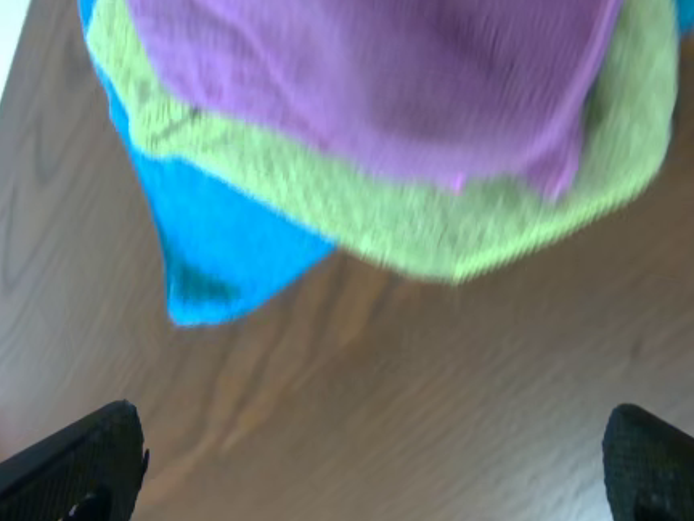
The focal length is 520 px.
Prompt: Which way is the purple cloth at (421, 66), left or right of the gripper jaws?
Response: right

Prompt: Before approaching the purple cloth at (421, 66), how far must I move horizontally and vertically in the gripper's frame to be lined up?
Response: 1.5 cm right / 5.7 cm up

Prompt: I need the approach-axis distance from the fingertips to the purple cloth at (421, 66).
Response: about 8.9 cm

